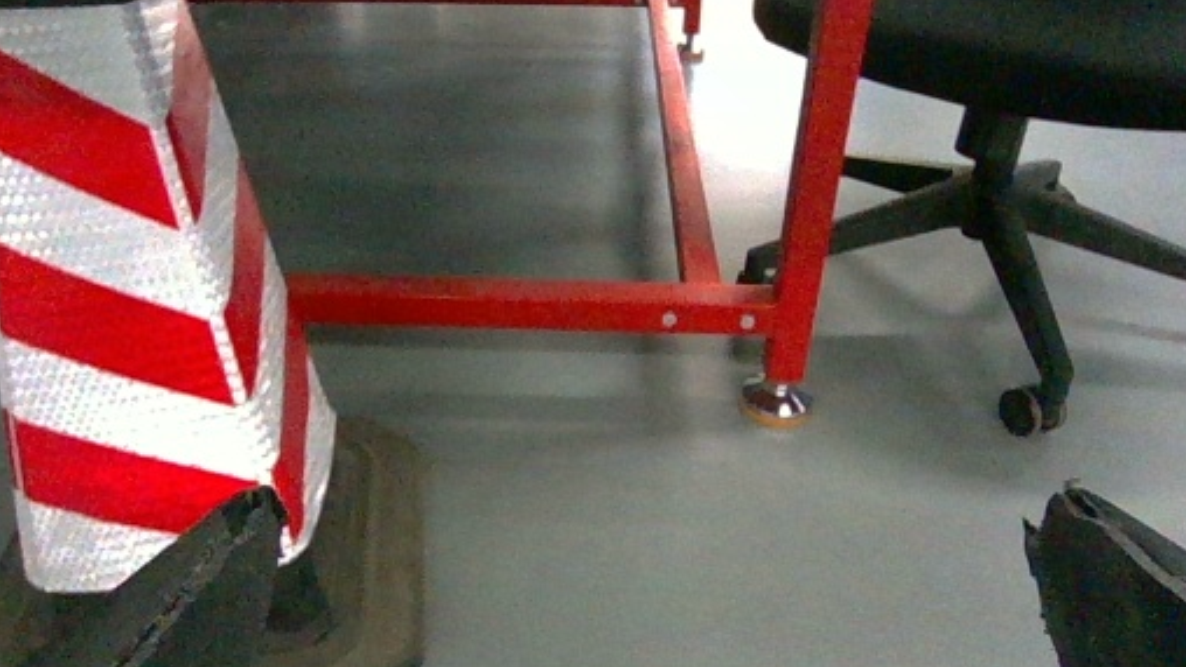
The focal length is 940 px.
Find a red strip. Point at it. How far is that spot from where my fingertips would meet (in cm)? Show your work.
Where the fingertips would meet: at (650, 517), depth: about 10.1 cm
Red strip: at (33, 120), depth: about 55.8 cm
Forward = object depth - fingertip depth = 55.8 - 10.1 = 45.7 cm
Right of the fingertips: about -32.7 cm
Down from the fingertips: about -13.4 cm
Straight-line distance = sqrt(forward^2 + right^2 + down^2) = sqrt(45.7^2 + (-32.7)^2 + (-13.4)^2) = 57.8 cm
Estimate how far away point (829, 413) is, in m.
1.048
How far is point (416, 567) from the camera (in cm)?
81.9
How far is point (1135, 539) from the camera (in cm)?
8.5
